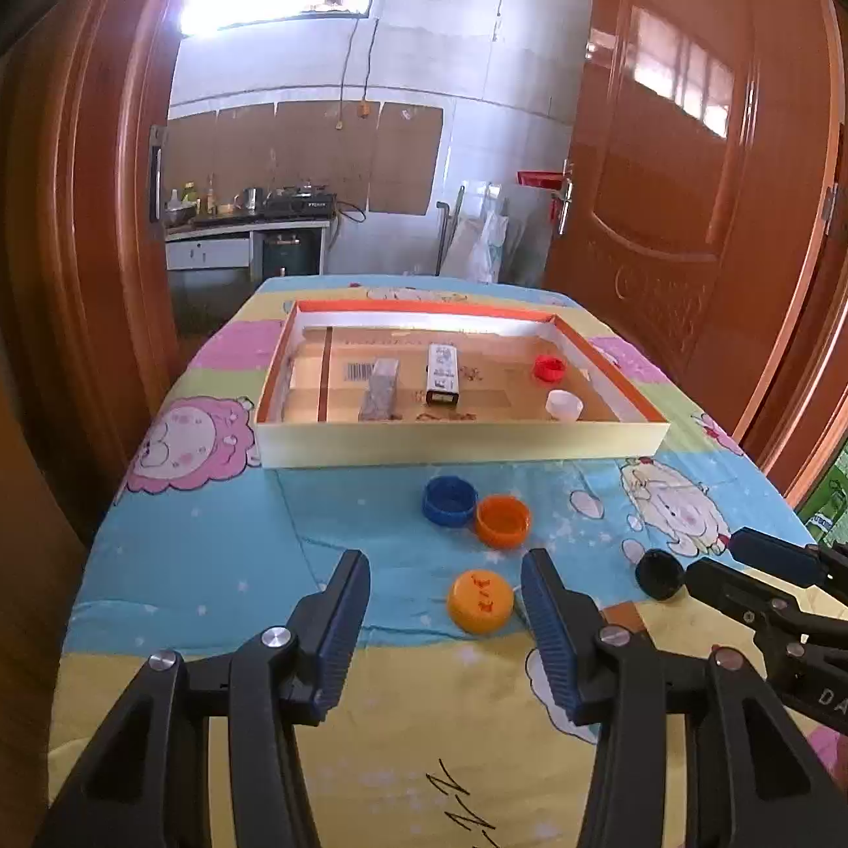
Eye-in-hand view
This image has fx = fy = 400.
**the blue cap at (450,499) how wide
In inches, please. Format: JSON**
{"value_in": 1.2}

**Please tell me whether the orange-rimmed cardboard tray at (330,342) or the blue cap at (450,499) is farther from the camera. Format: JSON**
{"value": "orange-rimmed cardboard tray"}

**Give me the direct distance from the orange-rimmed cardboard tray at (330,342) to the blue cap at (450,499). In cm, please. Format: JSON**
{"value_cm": 22.4}

